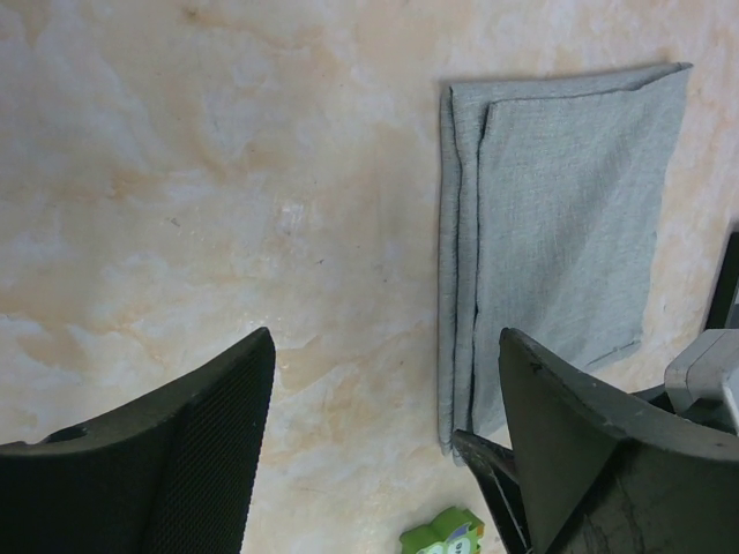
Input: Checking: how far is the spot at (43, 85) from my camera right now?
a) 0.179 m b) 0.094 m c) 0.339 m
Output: a)
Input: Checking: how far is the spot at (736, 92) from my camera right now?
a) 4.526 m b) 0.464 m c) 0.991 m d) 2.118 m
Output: b)
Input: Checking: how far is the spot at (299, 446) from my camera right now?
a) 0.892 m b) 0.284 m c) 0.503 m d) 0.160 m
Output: b)
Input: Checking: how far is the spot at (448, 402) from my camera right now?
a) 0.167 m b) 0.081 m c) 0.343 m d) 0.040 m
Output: c)
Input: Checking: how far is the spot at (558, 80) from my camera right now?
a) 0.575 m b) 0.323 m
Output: b)
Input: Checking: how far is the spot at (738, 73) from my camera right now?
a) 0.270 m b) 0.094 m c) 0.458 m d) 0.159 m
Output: c)
